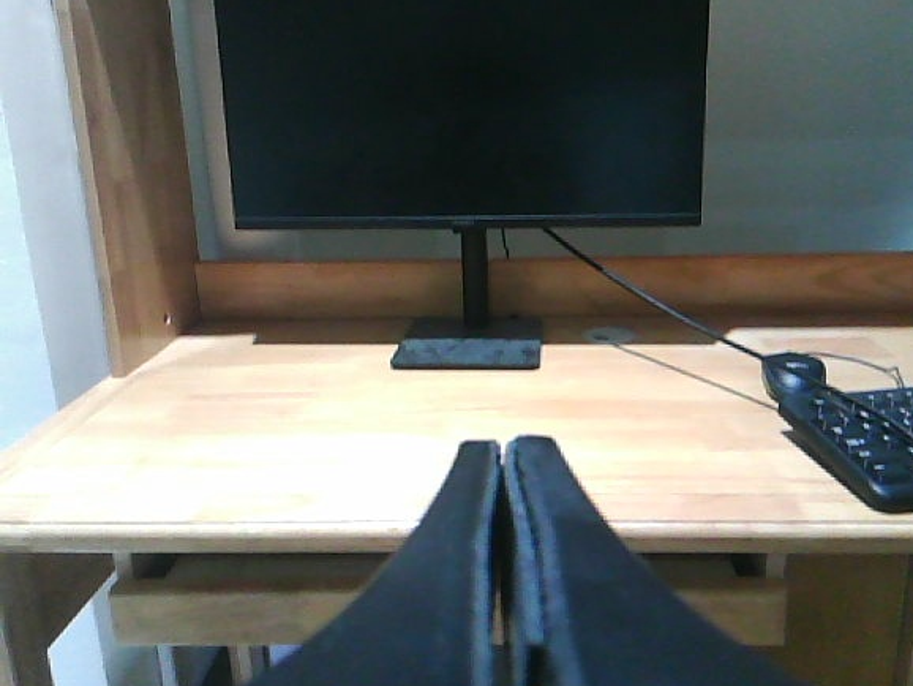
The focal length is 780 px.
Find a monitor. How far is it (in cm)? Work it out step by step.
Location: (457, 82)
Opposite edges: (228, 158), (703, 158)
Size in pixels = 703 − 228 = 475 px
Physical size ≈ 52.8 cm
Distance from the camera = focal length × physical size / size in pixels = 780 × 52.8 / 475 = 86.7 cm
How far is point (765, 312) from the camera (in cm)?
105.4
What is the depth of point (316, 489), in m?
0.633
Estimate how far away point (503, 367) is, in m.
0.880
